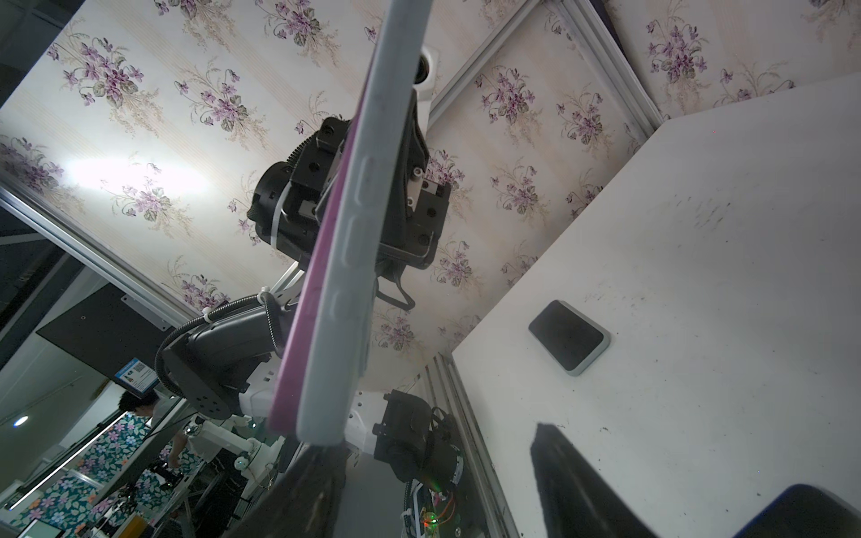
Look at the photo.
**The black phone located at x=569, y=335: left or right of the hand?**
right

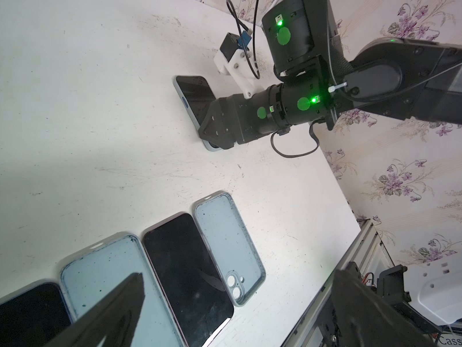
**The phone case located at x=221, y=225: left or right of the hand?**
left

